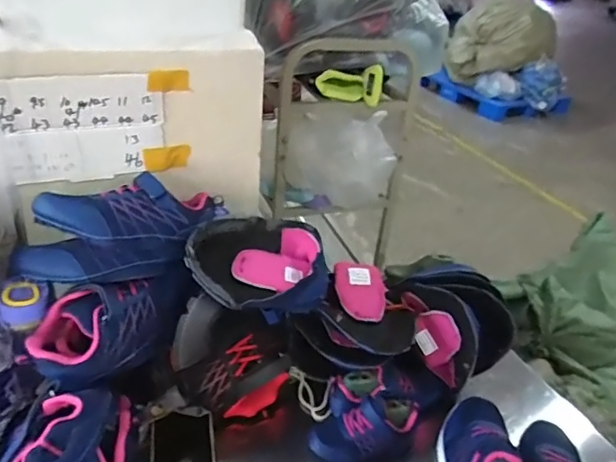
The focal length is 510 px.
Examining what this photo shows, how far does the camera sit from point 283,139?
1.023 metres

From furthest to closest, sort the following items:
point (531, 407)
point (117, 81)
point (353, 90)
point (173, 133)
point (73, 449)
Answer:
point (353, 90) > point (531, 407) > point (173, 133) > point (117, 81) > point (73, 449)

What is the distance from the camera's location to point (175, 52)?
65.5 cm

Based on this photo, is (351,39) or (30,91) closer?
(30,91)

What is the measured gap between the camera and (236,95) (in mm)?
712

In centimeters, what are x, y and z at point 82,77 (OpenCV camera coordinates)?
(-26.7, -18.2, 61.7)

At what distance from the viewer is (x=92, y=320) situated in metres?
0.606

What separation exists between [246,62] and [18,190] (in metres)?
0.331

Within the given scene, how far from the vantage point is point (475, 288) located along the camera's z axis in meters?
0.723

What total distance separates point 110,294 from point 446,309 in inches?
17.56

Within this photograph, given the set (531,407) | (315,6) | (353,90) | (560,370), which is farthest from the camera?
(560,370)

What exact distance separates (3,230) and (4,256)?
0.032 metres

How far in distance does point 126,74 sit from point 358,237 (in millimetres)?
2028

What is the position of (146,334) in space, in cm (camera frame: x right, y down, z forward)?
(-19.9, 12.8, 64.3)

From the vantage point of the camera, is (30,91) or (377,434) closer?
(30,91)

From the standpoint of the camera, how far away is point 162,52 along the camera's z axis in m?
0.645

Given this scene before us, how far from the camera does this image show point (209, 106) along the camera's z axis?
2.318 ft

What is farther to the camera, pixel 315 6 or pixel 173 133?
pixel 315 6

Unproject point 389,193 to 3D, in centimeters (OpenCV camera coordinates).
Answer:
(19.2, -8.9, 120.7)

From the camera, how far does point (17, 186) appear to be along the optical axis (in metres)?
0.647

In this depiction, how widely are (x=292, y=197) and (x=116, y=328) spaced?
23.14 inches

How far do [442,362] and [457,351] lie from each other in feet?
0.139

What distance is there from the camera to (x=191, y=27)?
654 mm
